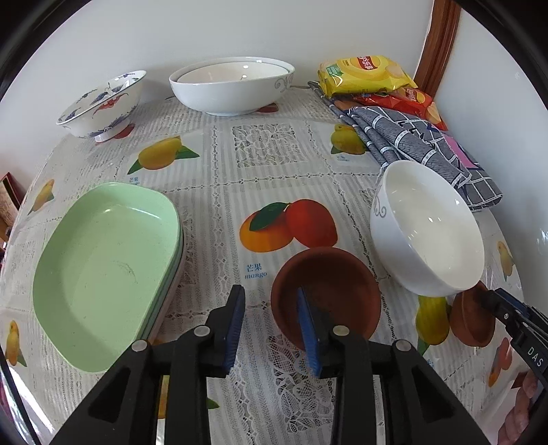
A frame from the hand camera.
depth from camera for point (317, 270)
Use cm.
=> Maybe 13.2 cm.
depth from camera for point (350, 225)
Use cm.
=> Maybe 18.5 cm.
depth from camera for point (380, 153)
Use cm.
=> Maybe 23.2 cm.
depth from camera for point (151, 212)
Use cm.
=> Maybe 15.0 cm.
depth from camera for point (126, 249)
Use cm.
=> Maybe 14.3 cm.
